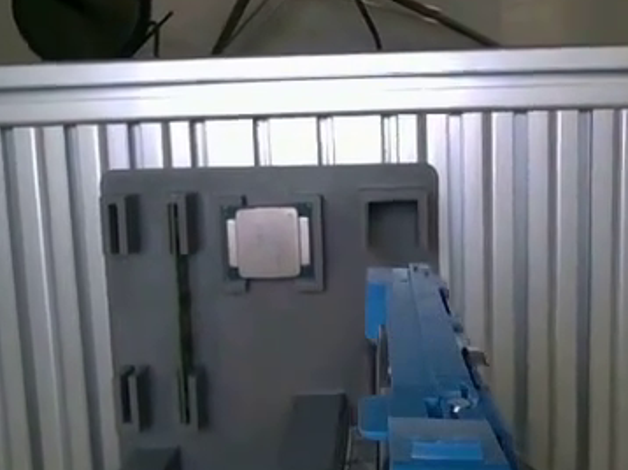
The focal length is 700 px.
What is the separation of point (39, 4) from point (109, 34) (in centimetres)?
12.9

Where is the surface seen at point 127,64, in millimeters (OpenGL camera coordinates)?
(-114, 105, -434)

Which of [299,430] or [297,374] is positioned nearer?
[299,430]

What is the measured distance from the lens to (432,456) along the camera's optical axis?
11.6 centimetres

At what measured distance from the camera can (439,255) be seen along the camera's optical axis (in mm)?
427

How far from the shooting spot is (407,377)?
0.157 meters

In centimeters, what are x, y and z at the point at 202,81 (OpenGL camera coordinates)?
(-6.7, 9.4, -43.1)

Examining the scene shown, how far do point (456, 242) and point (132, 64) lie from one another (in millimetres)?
228

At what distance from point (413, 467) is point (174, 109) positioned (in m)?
0.355

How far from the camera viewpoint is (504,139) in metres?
0.420

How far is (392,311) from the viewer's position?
0.690 ft

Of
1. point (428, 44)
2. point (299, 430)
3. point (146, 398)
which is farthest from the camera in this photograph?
point (428, 44)

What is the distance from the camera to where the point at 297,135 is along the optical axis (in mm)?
430

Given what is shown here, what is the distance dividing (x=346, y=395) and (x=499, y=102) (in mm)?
204

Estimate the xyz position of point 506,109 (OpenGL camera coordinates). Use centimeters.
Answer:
(11.8, 7.7, -41.9)

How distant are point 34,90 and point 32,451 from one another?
0.230 metres

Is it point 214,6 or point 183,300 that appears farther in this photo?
point 214,6

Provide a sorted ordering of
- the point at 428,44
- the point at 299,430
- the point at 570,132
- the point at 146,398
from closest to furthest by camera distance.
the point at 299,430 < the point at 570,132 < the point at 146,398 < the point at 428,44

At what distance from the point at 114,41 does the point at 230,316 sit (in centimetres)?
90.3

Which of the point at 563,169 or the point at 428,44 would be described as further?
the point at 428,44

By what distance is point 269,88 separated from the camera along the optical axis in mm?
428

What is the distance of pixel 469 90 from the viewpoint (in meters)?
0.419

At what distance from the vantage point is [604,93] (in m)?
0.414
